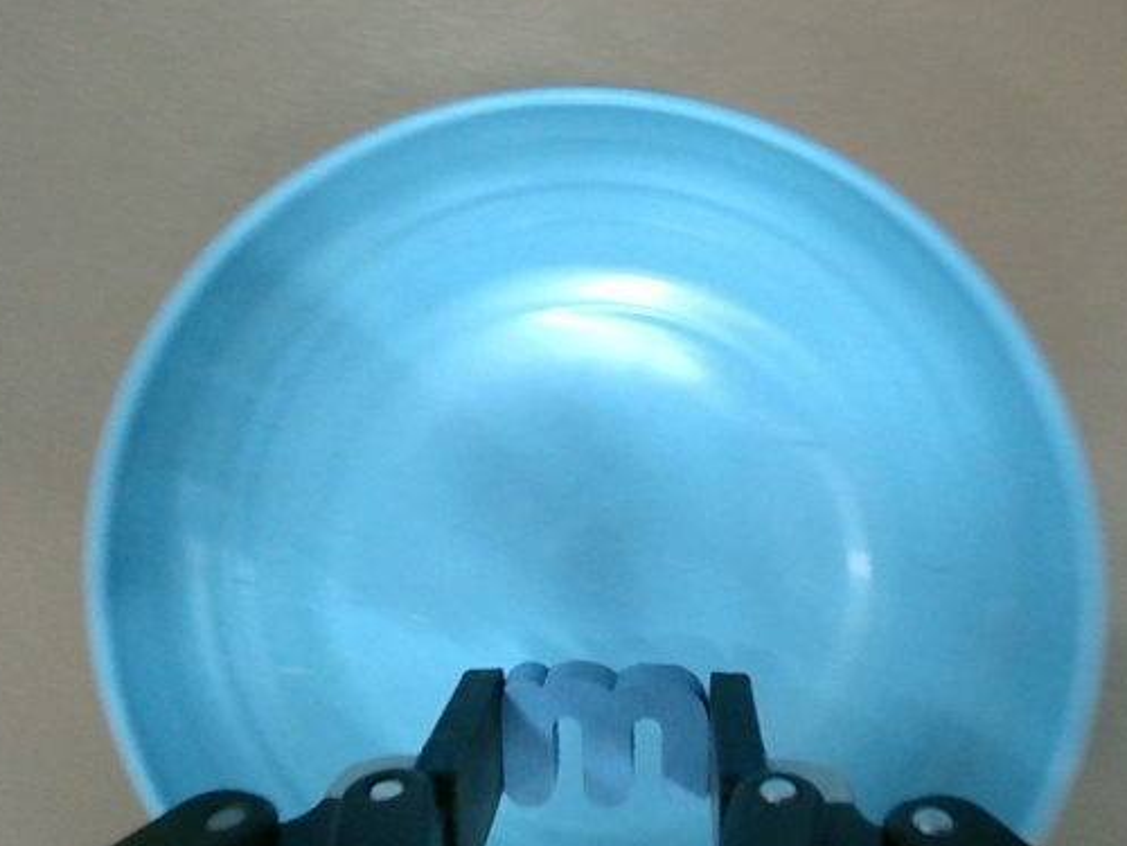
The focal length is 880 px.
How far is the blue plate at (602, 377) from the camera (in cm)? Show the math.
True span ~ 19.1 cm
Edges: (105, 440), (1085, 470)
Span in the image = sqrt((1085 - 105)**2 + (470 - 440)**2) = 980 px
Depth = focal length * true span / span in the image = 880 * 19.1 / 980 = 17.2 cm
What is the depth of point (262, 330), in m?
0.180
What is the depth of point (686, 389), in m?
0.183
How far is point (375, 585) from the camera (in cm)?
19.3
